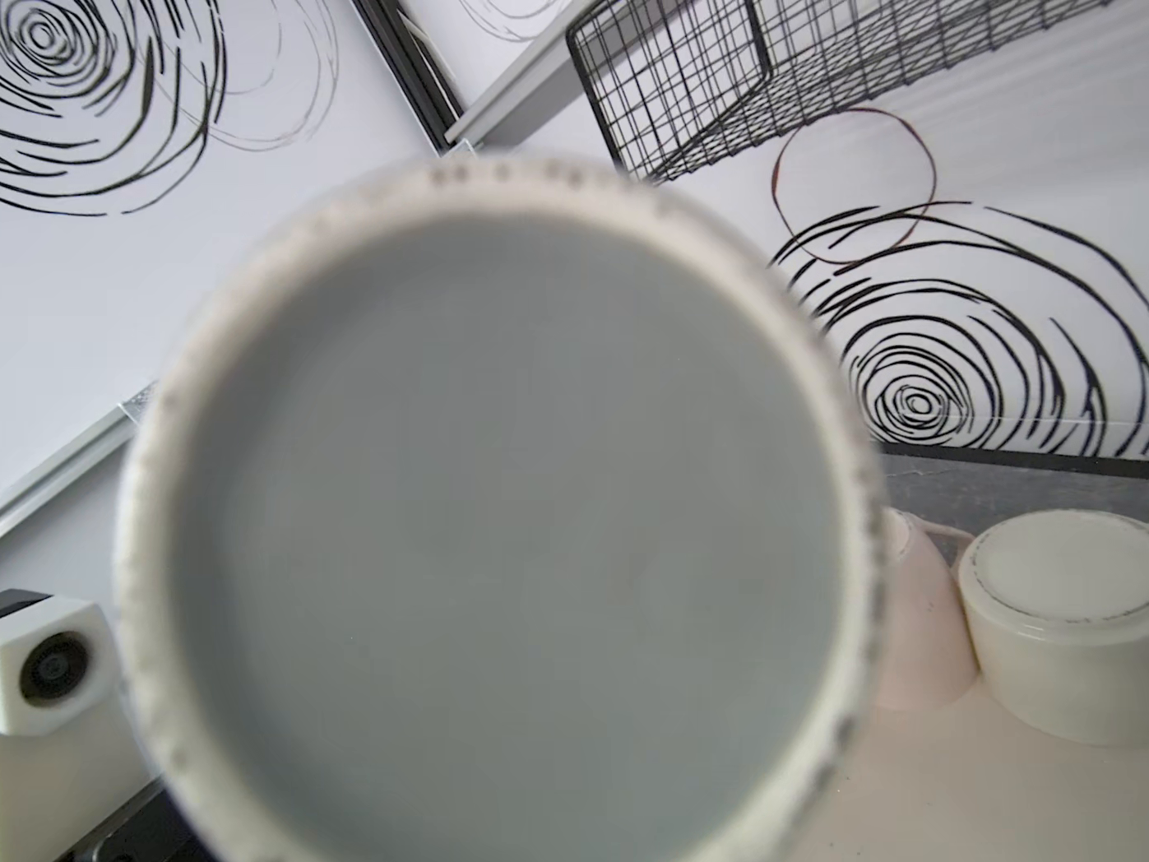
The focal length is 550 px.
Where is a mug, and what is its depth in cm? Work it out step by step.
Location: (1084, 587)
Edge pixels: (1083, 742), (1099, 512)
Span in pixels = √((1099 − 1083)² + (742 − 512)²) = 231 px
Actual span ≈ 10.8 cm
Distance from the camera = focal length × actual span ÷ span in pixels = 550 × 10.8 ÷ 231 = 25.7 cm
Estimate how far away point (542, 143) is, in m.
0.644
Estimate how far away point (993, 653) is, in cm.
28.8
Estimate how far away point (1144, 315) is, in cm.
35.0
